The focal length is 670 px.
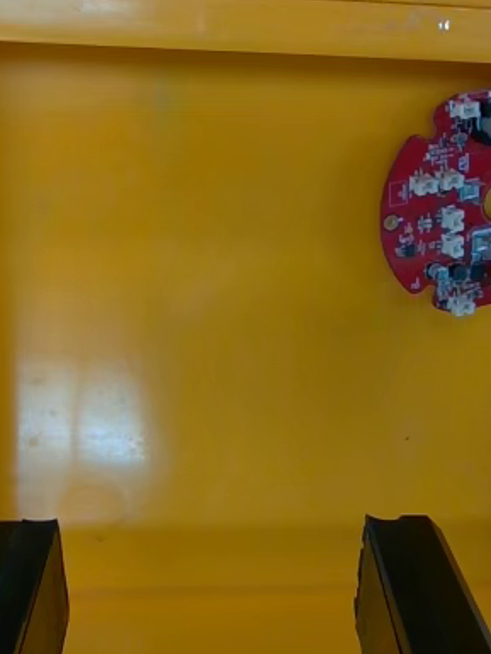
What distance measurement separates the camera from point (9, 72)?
22.8cm

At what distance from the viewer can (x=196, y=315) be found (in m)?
0.283

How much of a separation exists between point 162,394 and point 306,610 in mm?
138

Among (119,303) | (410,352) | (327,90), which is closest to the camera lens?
(327,90)

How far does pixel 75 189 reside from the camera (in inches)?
9.91

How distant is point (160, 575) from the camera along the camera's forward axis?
1.140 feet

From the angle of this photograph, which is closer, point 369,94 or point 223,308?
point 369,94

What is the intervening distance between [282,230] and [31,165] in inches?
4.02

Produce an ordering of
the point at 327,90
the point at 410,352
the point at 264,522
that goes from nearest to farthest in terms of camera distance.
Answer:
the point at 327,90
the point at 410,352
the point at 264,522

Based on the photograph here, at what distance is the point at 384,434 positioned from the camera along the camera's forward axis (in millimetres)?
323

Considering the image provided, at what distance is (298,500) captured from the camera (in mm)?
335

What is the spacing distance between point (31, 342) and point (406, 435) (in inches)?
6.93

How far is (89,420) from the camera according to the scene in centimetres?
30.1

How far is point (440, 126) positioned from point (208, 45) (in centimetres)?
11.1

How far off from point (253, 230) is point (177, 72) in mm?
70

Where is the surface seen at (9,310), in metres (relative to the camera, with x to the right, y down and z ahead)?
(-0.097, -0.007, 0.273)

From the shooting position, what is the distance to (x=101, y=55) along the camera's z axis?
0.751ft

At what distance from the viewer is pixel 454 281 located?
0.907ft

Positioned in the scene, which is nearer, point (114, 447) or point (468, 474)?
point (114, 447)

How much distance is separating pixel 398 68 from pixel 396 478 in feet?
0.631

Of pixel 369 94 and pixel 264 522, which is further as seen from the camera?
pixel 264 522

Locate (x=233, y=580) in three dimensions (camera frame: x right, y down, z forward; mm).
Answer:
(-6, 124, 354)

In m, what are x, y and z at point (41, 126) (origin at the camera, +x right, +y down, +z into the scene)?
(-0.076, -0.075, 0.239)
